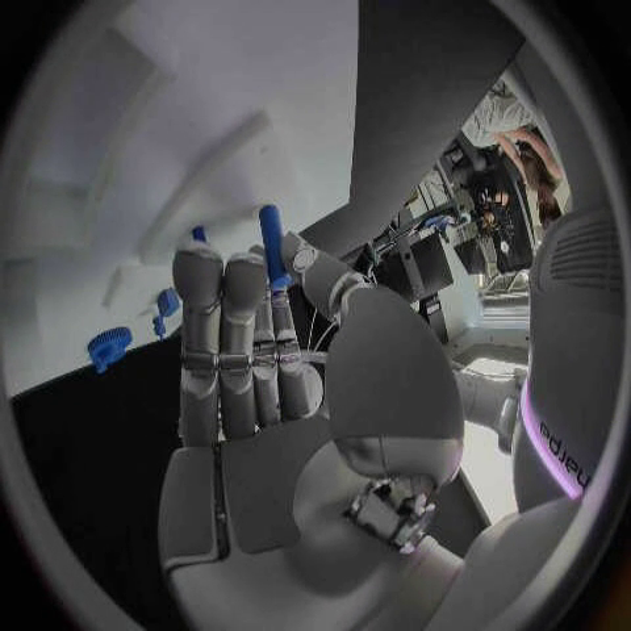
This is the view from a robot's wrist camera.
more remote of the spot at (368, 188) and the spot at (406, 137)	spot at (368, 188)
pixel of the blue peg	(272, 246)
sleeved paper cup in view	No
